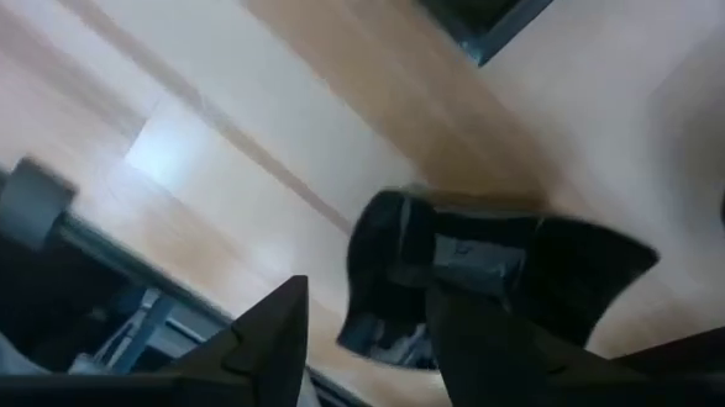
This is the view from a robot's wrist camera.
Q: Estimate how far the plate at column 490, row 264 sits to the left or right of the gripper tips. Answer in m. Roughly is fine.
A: right: 0.05
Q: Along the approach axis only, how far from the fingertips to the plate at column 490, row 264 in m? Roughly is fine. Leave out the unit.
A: 0.03
